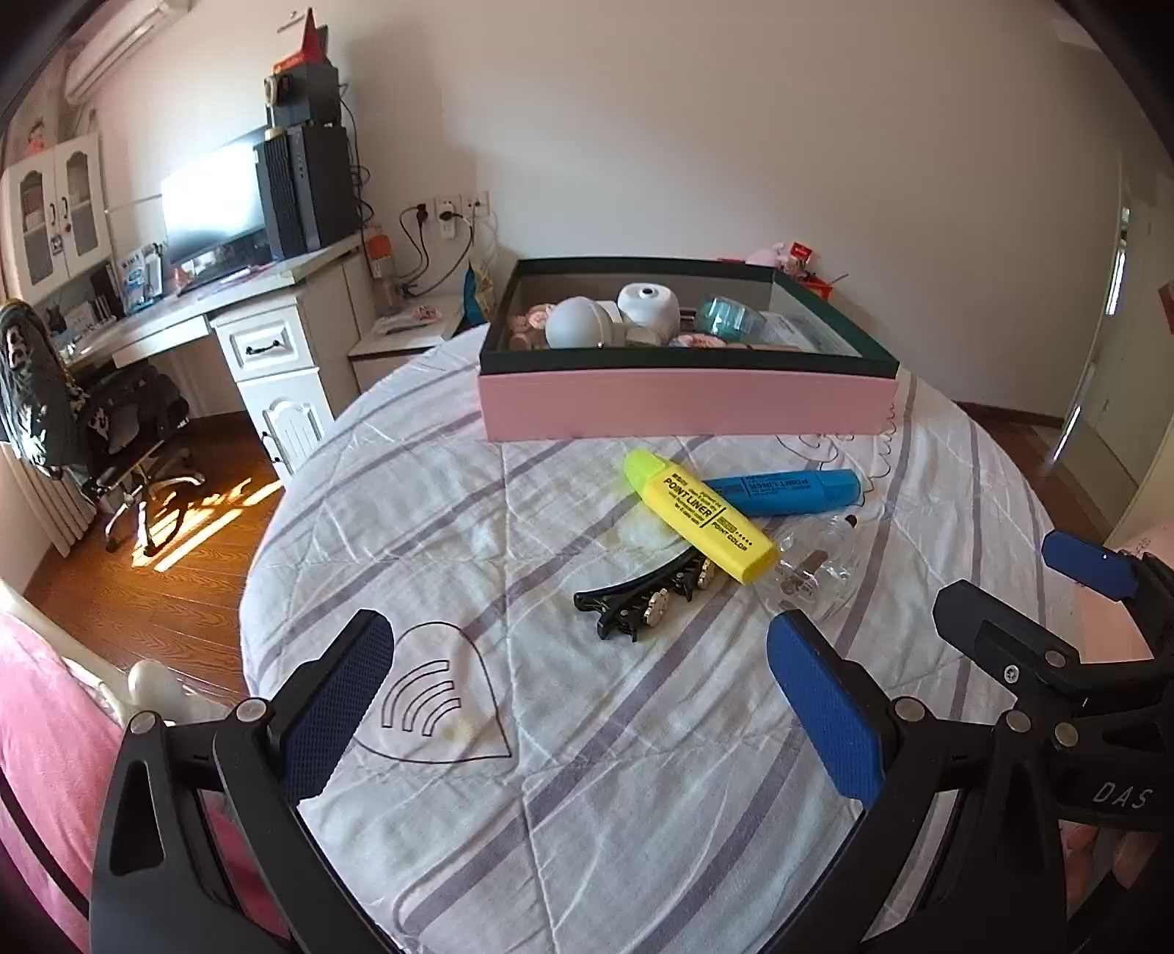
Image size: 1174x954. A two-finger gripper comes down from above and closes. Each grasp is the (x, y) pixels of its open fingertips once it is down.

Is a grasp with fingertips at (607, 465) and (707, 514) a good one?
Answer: No

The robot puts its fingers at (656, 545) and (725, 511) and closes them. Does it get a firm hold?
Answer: Yes

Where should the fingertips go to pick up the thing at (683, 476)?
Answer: [[621, 528], [729, 498]]

